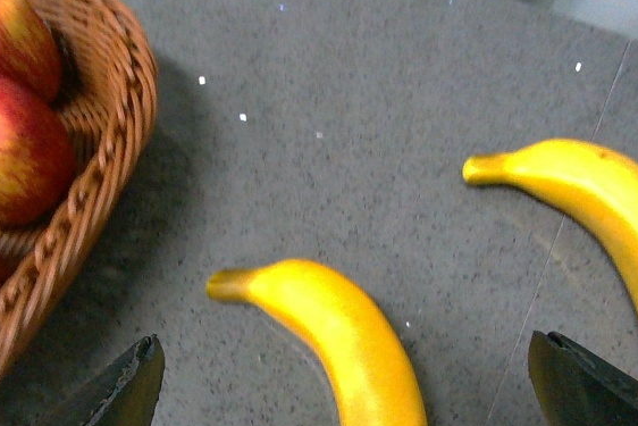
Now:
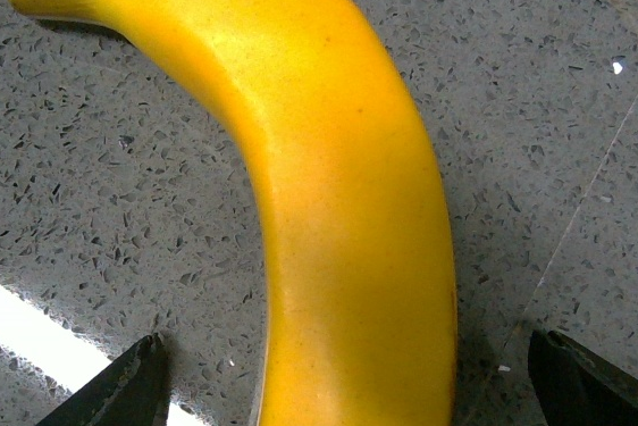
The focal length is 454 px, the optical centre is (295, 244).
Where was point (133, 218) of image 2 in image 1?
[268, 397]
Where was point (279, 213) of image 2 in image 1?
[343, 397]
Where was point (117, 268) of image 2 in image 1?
[263, 424]
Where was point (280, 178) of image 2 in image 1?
[342, 381]
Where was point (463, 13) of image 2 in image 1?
[427, 267]
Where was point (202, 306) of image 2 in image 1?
out of view
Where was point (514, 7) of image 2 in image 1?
[455, 261]
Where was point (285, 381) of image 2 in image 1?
out of view
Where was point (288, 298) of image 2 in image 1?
out of view
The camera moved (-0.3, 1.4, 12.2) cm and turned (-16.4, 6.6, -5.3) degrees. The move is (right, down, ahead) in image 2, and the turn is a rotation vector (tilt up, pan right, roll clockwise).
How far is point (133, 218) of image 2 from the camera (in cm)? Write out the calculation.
Same point in image 1: (268, 397)
Lens distortion: small
Without the rotation = (268, 397) rotated by (16.4, -6.6, 5.3) degrees = (210, 257)
Disparity in x = 210 - 133 = 77 px
Pixels from centre = 210 - 295 = -85 px
Depth = (focal length * move right - pixels from centre * move ahead) / disparity = (454 * (-0.3) - (-85) * 12.2) / 77 = (-136.2 - (-1037)) / 77 = 900.8 / 77 = 11.7 cm
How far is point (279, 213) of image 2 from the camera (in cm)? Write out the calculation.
Same point in image 1: (343, 397)
Lens distortion: small
Without the rotation = (343, 397) rotated by (16.4, -6.6, 5.3) degrees = (281, 263)
Disparity in y = 263 - 213 = 50 px
Pixels from centre = 263 - 244 = 19 px
Depth = (focal length * move down - pixels from centre * move ahead) / disparity = (454 * 1.4 - 19 * 12.2) / 50 = (635.6 - 231.8) / 50 = 403.8 / 50 = 8.1 cm
